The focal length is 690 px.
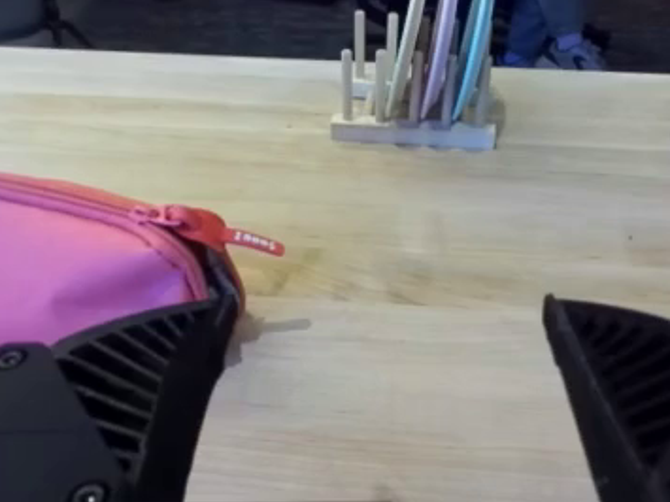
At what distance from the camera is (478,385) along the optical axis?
353 mm

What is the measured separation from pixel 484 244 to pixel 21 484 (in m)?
0.357

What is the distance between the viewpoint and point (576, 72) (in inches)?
24.19

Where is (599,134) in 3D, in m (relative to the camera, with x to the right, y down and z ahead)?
(0.210, -0.093, 0.535)

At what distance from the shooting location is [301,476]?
1.046 feet

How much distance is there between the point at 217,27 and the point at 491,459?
279.6 cm

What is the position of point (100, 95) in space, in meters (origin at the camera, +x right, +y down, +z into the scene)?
(-0.199, -0.133, 0.604)

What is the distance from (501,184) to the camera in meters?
0.488

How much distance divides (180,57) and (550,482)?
1.676 ft

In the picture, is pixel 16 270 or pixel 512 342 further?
pixel 512 342

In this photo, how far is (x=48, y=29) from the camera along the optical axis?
7.165 ft

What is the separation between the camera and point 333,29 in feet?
9.309

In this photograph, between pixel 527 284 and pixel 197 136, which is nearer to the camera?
pixel 527 284

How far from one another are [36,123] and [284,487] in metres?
0.394

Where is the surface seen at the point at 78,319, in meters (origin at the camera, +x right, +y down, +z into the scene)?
(-0.122, 0.033, 0.339)

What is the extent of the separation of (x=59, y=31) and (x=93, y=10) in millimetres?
910

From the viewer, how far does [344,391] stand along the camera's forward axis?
354 mm

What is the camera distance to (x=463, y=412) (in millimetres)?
342

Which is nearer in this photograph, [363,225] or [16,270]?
[16,270]

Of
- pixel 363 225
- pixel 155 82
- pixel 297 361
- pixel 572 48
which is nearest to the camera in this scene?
pixel 297 361

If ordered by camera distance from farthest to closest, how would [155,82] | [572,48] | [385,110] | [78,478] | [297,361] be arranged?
1. [572,48]
2. [155,82]
3. [385,110]
4. [297,361]
5. [78,478]

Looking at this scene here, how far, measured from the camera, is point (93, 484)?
11.8cm

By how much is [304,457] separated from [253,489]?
0.089 ft
